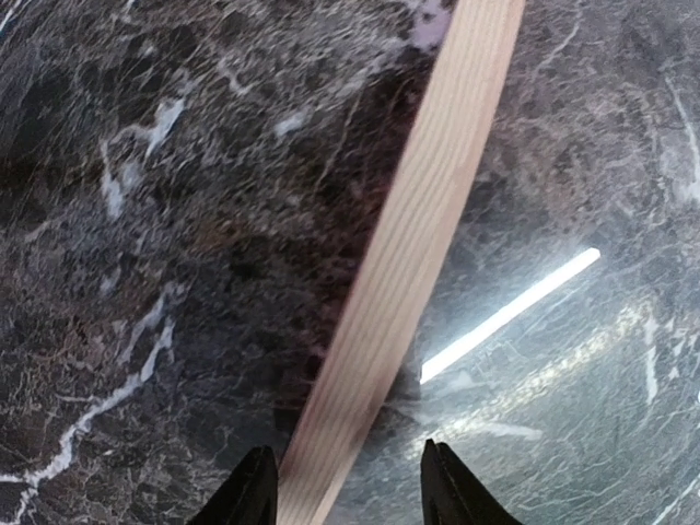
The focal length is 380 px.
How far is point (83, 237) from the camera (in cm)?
10.9
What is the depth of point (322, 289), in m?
0.108
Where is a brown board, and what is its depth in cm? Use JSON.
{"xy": [439, 164], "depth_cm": 8.8}
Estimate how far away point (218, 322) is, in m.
0.110
